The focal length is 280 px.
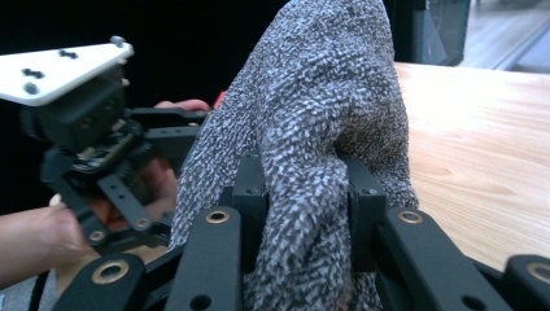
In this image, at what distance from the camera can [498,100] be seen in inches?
13.79

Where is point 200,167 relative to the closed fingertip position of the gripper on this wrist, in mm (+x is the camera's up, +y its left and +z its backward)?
(1, 39, -3)

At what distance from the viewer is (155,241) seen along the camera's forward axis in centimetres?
15.0

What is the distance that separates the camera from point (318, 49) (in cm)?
9.4

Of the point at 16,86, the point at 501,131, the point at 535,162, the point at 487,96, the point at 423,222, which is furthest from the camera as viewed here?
the point at 487,96

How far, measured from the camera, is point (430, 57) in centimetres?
164.8

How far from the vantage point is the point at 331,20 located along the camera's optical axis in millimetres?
103

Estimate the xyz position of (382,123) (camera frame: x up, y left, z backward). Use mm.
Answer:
(11, -36, -94)

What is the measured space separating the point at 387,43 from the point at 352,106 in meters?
0.051

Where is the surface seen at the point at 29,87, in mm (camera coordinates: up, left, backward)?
(32, 117, -134)

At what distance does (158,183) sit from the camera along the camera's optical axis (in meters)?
0.220

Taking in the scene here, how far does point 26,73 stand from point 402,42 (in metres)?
1.450

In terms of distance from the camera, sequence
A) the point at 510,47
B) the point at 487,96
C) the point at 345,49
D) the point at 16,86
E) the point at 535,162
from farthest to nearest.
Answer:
the point at 510,47, the point at 487,96, the point at 535,162, the point at 16,86, the point at 345,49

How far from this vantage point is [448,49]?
1.704m

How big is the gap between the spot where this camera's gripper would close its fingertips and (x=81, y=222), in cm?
12.0

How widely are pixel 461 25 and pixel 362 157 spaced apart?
198.6cm

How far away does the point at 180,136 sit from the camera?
18.9cm

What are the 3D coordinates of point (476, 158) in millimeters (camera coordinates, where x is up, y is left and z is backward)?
(-4, -202, -280)

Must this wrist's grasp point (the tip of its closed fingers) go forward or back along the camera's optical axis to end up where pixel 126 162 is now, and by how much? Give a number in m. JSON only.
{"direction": "forward", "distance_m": 0.070}

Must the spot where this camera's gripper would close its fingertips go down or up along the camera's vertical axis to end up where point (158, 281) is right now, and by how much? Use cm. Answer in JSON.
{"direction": "down", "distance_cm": 2.3}

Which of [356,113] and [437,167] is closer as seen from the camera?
[356,113]

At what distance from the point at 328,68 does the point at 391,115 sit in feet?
0.088

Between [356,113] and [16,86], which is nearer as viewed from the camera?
[356,113]

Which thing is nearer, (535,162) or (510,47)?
(535,162)

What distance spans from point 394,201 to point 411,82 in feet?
1.344

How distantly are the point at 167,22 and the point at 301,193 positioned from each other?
76.6 centimetres

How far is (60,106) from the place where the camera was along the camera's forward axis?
0.149m
